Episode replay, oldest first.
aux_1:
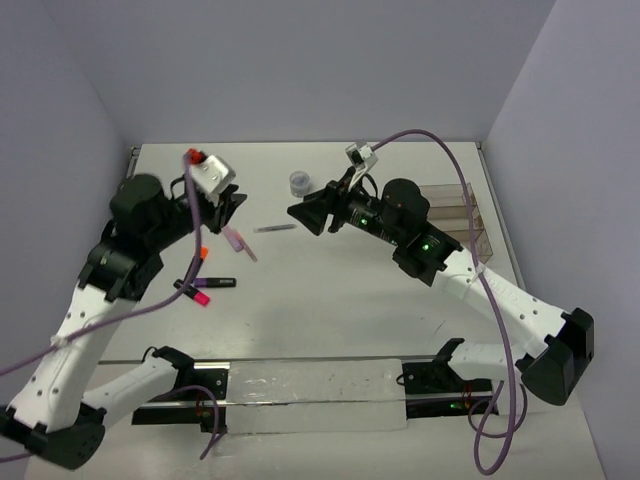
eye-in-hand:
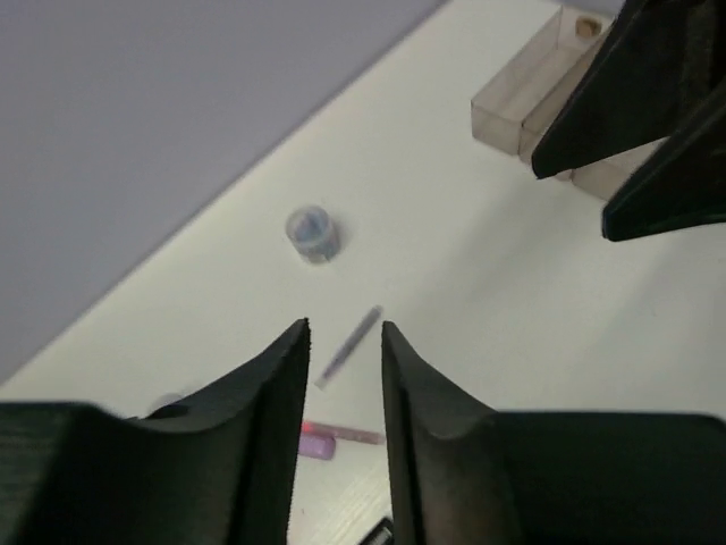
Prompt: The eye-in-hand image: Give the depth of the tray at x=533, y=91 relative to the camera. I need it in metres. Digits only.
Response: 0.651

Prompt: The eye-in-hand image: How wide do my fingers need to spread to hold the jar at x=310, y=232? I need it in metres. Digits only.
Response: 0.058

